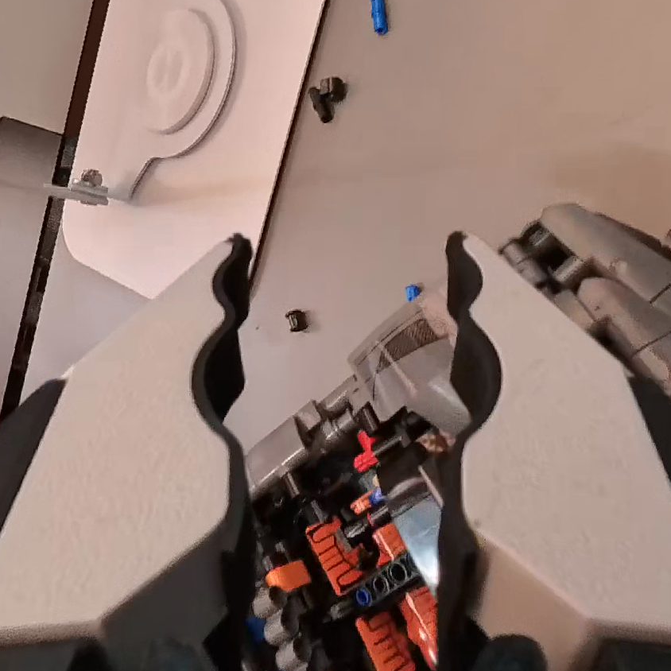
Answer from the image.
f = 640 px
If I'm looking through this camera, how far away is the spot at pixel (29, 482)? Approximately 3.1 in.
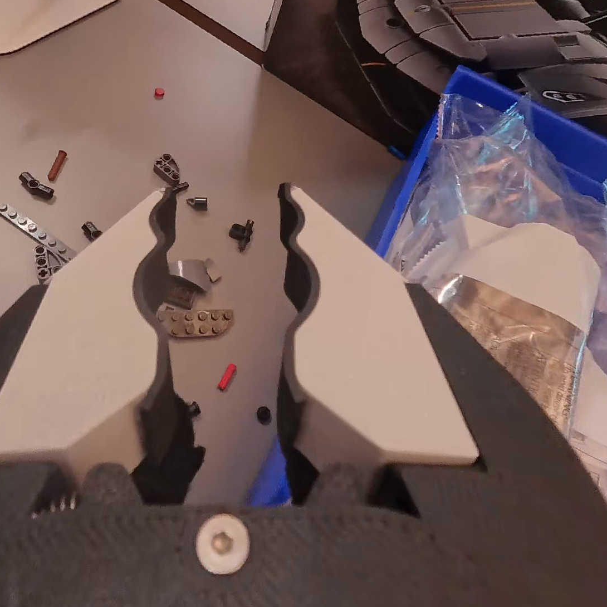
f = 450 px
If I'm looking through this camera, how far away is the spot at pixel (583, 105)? Approximately 11.9 in.
